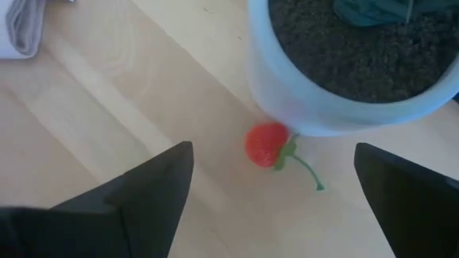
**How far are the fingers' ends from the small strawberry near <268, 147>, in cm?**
5.3 cm

